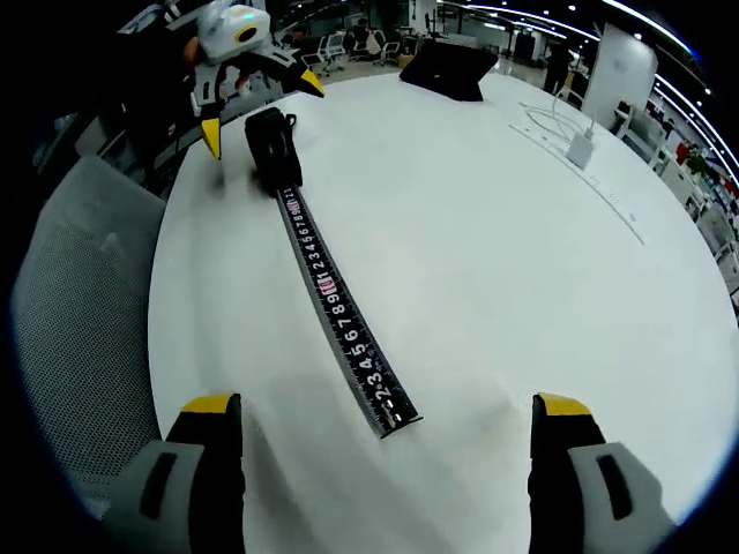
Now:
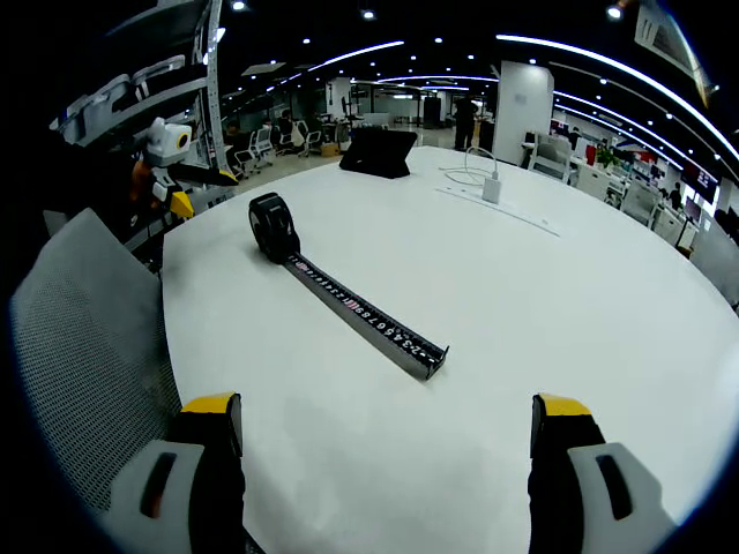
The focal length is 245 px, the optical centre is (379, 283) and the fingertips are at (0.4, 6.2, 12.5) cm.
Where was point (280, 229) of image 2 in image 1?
[272, 154]
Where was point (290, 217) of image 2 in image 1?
[289, 139]
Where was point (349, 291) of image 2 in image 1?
[331, 261]
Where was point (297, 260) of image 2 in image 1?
[292, 196]
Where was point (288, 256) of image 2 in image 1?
[283, 189]
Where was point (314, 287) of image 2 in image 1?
[294, 243]
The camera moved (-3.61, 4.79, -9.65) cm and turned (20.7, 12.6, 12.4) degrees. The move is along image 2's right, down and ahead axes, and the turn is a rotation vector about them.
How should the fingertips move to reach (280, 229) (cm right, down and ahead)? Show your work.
In image 1: (272, 154)
Lens distortion: too large to triangulate
Depth ≈ 29.1 cm
Right of the camera ≈ -12.7 cm
Down from the camera ≈ -7.0 cm
Offset = (right, down, depth) - fingertips = (-12.7, -7.0, 29.1) - (0.4, 6.2, 12.5) = (-13.1, -13.2, 16.6) cm
Would the fingertips close on that exact spot? no
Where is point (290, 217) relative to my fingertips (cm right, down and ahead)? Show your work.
In image 1: (289, 139)
Lens distortion: too large to triangulate
Depth ≈ 30.3 cm
Right of the camera ≈ -11.8 cm
Down from the camera ≈ -8.8 cm
Offset = (right, down, depth) - fingertips = (-11.8, -8.8, 30.3) - (0.4, 6.2, 12.5) = (-12.2, -15.0, 17.8) cm
Would the fingertips close on that exact spot? no
